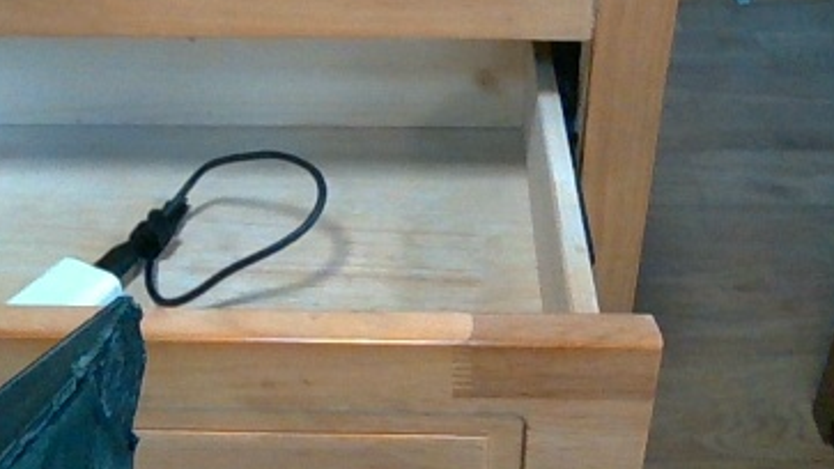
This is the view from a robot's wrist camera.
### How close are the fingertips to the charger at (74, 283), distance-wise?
roughly 35.9cm

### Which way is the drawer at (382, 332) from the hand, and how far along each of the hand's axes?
left by 2.2cm, down by 12.1cm and forward by 12.6cm

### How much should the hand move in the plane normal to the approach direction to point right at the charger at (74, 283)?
left by 16.9cm and down by 20.4cm

